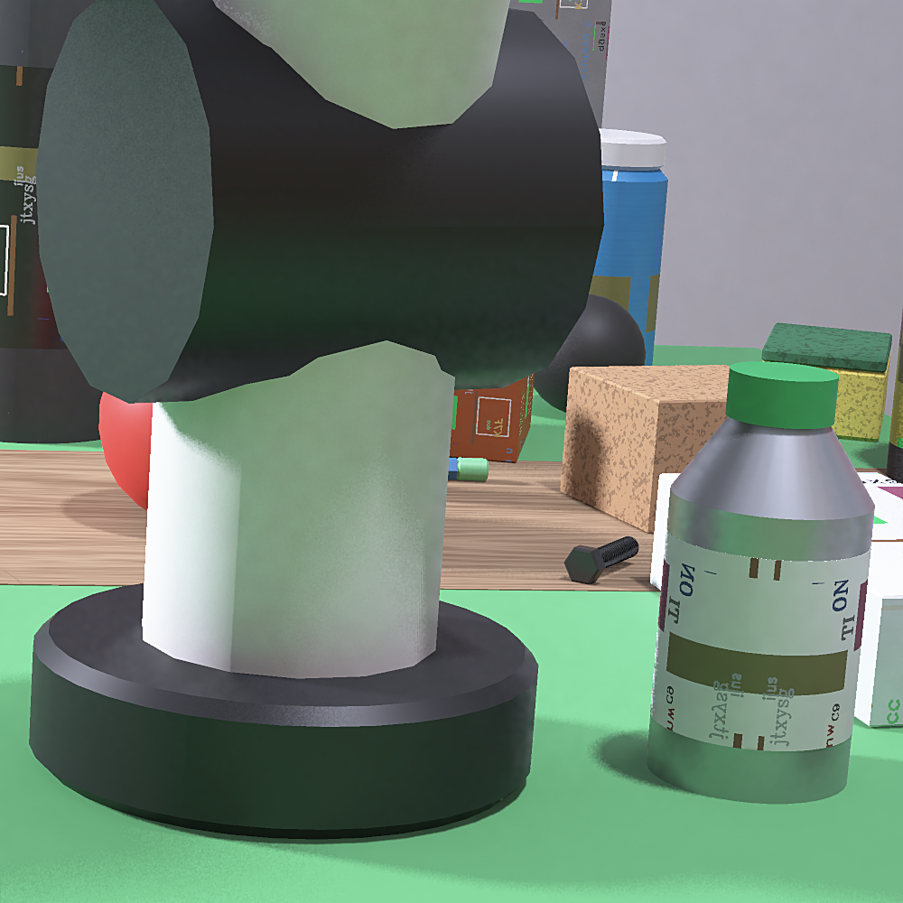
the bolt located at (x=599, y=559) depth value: 98.2 cm.
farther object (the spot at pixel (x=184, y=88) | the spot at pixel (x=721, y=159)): The spot at pixel (x=721, y=159).
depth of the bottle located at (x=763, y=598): 74.7 cm.
